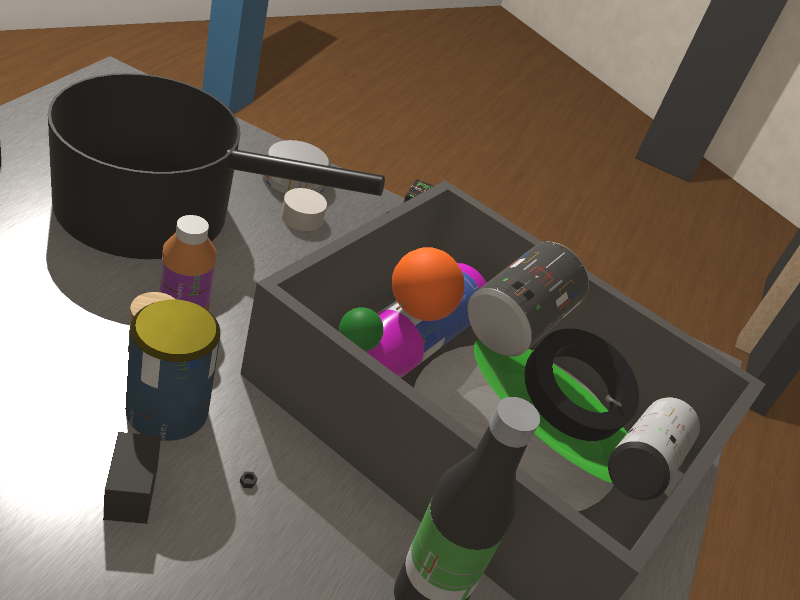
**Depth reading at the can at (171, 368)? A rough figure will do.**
About 72 cm.

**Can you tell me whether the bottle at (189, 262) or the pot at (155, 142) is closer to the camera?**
The bottle.

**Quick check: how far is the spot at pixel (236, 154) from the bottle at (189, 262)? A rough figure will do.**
About 15 cm.

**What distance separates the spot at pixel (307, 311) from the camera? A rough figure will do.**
About 78 cm.

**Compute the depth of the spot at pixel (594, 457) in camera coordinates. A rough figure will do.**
About 83 cm.

